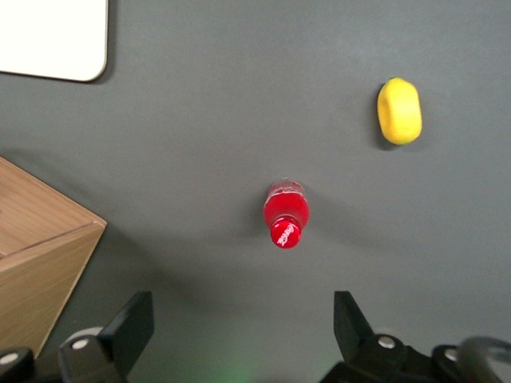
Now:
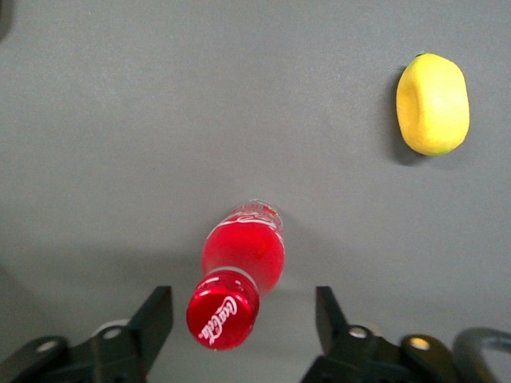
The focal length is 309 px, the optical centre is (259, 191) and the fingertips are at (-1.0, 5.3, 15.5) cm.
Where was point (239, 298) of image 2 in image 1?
[293, 225]
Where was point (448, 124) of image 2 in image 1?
[408, 126]
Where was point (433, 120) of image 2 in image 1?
[398, 124]
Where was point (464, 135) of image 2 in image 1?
[419, 131]
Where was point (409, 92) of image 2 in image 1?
[384, 104]
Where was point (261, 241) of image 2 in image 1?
[297, 202]
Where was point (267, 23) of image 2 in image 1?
[288, 54]
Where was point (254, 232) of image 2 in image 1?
[293, 198]
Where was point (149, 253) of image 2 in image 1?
[216, 220]
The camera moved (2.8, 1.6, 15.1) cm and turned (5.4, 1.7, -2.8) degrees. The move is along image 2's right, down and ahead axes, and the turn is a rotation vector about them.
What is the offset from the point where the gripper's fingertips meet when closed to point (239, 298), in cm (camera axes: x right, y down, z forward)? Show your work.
Same point in image 1: (293, 225)
Lens distortion: small
Corrected for the turn = (293, 225) rotated by (-5.4, -1.7, 2.8) degrees = (282, 256)
Disparity in x = 282 - 239 = 43 px
Pixels from centre = 282 - 259 = 23 px
Depth = (focal length × move right - pixels from centre × move ahead) / disparity = (309 × 2.8 - 23 × 15.1) / 43 = (865.2 - 347.3) / 43 = 517.9 / 43 = 12.0 cm
Right of the camera = (x - centre x) × depth / focal length = (239 - 259) × 12.0 / 309 = -0.8 cm
Down from the camera = (y - centre y) × depth / focal length = (298 - 191) × 12.0 / 309 = 4.2 cm
Offset = (right, down, depth) - fingertips = (-0.8, 4.2, 12.0) - (-1.0, 5.3, 15.5) = (0.2, -1.1, -3.5) cm
Between the fingers? maybe
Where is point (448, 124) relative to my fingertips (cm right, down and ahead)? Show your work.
Same point in image 1: (408, 126)
Lens distortion: small
Corrected for the turn = (408, 126) rotated by (-5.4, -1.7, 2.8) degrees = (397, 163)
Disparity in x = 397 - 448 = -51 px
Pixels from centre = 397 - 259 = 138 px
Depth = (focal length × move right - pixels from centre × move ahead) / disparity = (309 × 2.8 - 138 × 15.1) / (-51) = (865.2 - 2083.8) / (-51) = -1218.6 / (-51) = 23.9 cm
Right of the camera ≈ 14.8 cm
Down from the camera ≈ -5.3 cm
Offset = (right, down, depth) - fingertips = (14.8, -5.3, 23.9) - (-1.0, 5.3, 15.5) = (15.8, -10.6, 8.4) cm
Between the fingers? no
